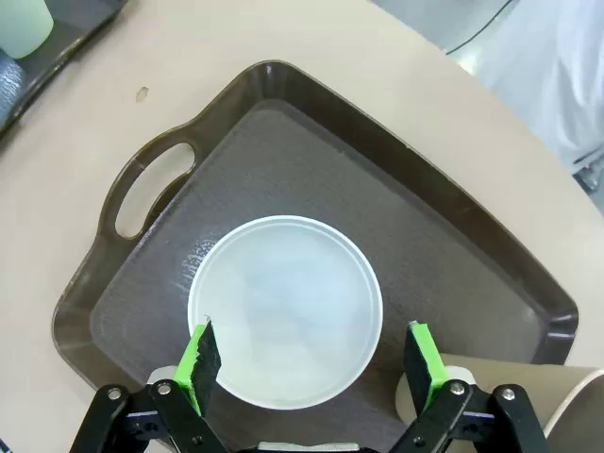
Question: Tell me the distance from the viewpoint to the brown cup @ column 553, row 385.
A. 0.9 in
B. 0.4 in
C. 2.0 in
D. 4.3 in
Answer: D

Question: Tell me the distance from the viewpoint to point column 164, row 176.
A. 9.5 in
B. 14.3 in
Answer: A

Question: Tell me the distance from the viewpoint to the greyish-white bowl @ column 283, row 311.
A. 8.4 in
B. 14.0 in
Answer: A

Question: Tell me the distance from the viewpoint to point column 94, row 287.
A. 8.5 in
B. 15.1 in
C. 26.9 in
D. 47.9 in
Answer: A

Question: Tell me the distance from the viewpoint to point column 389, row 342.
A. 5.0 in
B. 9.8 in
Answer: B

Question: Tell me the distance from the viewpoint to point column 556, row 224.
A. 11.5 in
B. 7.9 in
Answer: A

